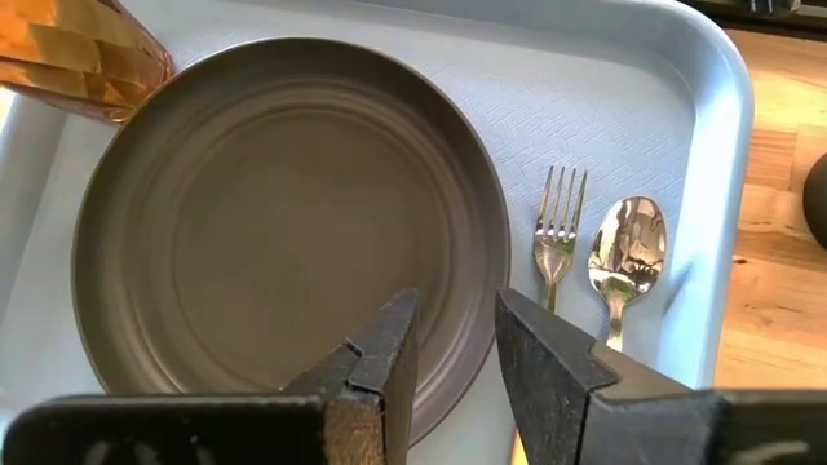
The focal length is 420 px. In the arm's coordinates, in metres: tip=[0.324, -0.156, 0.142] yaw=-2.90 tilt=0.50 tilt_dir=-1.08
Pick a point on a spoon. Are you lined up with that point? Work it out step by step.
Spoon: pixel (627, 256)
Spot straight below the gripper: (470, 295)
Gap right in the picture ~ 0.089 m
Gap up in the picture ~ 0.021 m
Picture right, in the arm's axes = (cos(yaw), sin(yaw)) = (cos(-2.90), sin(-2.90)) = (-0.971, -0.239)
Picture up, in the arm's axes = (-sin(yaw), cos(yaw)) = (0.239, -0.971)
Move = gap right * picture right + gap up * picture up = 0.089 * (-0.971, -0.239) + 0.021 * (0.239, -0.971) = (-0.081, -0.042) m
Target = tip + move = (0.324, -0.156) + (-0.081, -0.042) = (0.243, -0.198) m
Distance to move = sqrt((-0.081)**2 + (-0.042)**2) = 0.091 m
Lined up (within 0.02 m)? 0.091 >= 0.02, so no
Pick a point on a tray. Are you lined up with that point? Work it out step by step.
Tray: pixel (596, 84)
Spot straight below the gripper: (470, 295)
Gap right in the picture ~ 0.081 m
Gap up in the picture ~ 0.132 m
Picture right, in the arm's axes = (cos(yaw), sin(yaw)) = (cos(-2.90), sin(-2.90)) = (-0.971, -0.239)
Picture up, in the arm's axes = (-sin(yaw), cos(yaw)) = (0.239, -0.971)
Move = gap right * picture right + gap up * picture up = 0.081 * (-0.971, -0.239) + 0.132 * (0.239, -0.971) = (-0.047, -0.148) m
Target = tip + move = (0.324, -0.156) + (-0.047, -0.148) = (0.277, -0.304) m
Distance to move = sqrt((-0.047)**2 + (-0.148)**2) = 0.155 m
Lined up (within 0.02 m)? 0.155 >= 0.02, so no
